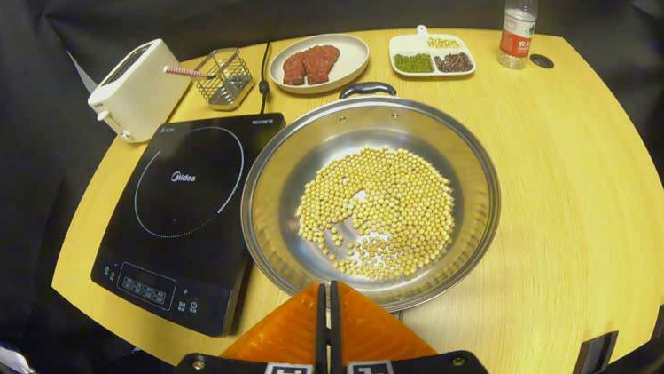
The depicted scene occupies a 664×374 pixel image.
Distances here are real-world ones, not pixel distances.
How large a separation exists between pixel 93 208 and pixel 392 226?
58.7cm

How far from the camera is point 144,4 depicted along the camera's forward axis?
0.45 meters

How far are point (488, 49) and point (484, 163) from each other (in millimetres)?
412

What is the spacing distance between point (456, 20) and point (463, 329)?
26.71 inches

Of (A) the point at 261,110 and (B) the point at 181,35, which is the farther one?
(B) the point at 181,35

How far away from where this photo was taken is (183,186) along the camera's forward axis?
360 millimetres

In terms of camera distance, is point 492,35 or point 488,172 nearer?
point 488,172

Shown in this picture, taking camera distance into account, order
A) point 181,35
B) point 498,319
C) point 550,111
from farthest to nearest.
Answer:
point 181,35
point 550,111
point 498,319

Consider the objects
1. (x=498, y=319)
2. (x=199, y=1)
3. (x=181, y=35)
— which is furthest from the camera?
(x=181, y=35)

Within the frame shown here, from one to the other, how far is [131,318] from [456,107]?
2.085ft

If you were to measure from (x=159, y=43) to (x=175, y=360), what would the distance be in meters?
0.66

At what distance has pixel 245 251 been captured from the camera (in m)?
0.30

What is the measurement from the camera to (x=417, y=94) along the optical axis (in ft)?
1.47

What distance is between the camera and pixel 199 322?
0.825 feet

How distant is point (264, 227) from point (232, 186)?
8.3 centimetres

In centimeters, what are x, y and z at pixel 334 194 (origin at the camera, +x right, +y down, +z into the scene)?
(0.3, 1.1, 34.5)

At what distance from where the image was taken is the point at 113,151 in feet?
1.75

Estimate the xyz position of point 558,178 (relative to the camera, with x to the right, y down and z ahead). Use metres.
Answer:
(0.322, -0.007, 0.310)

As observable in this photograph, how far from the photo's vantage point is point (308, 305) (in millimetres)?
121

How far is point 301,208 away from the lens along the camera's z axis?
34.2 centimetres

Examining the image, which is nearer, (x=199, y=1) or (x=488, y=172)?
(x=488, y=172)

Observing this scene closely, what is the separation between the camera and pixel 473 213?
0.27 meters

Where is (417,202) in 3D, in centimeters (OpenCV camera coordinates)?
(9.9, 2.2, 31.8)
